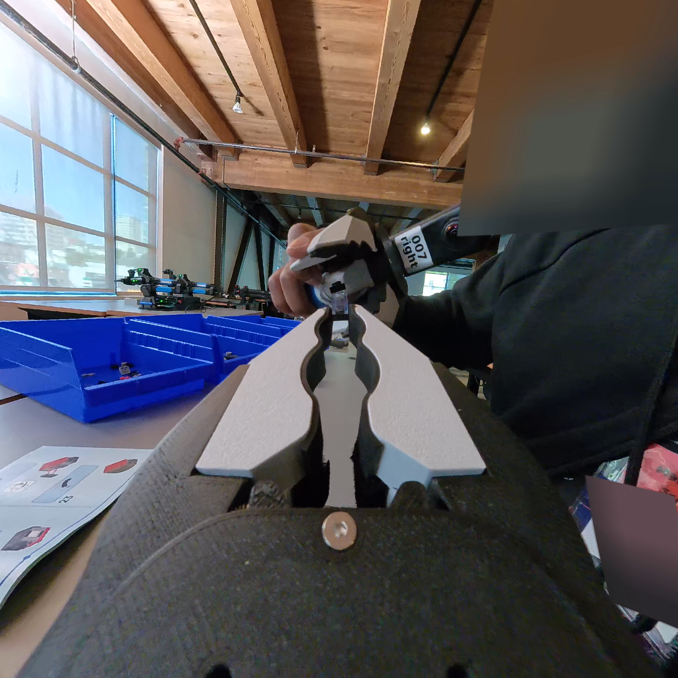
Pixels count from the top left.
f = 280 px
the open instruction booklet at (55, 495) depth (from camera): 0.8 feet.
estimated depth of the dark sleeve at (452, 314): 1.4 feet.
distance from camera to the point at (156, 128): 12.3 feet.
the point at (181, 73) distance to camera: 10.5 feet.
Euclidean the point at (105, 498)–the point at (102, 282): 13.4 feet.
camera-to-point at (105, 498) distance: 0.8 feet.
